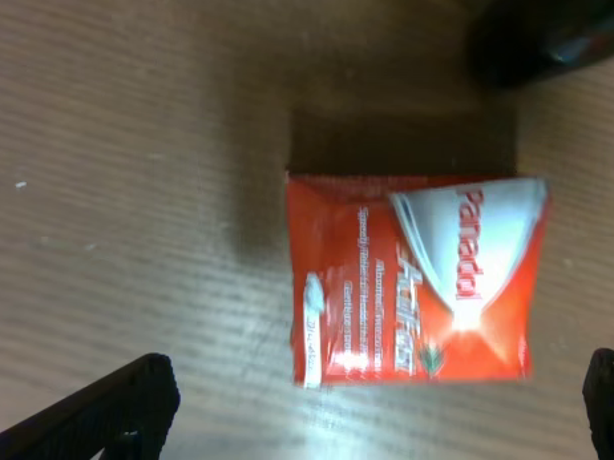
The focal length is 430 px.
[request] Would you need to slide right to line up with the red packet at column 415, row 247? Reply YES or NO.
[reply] YES.
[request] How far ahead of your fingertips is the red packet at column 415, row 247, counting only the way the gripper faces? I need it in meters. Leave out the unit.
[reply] 0.046
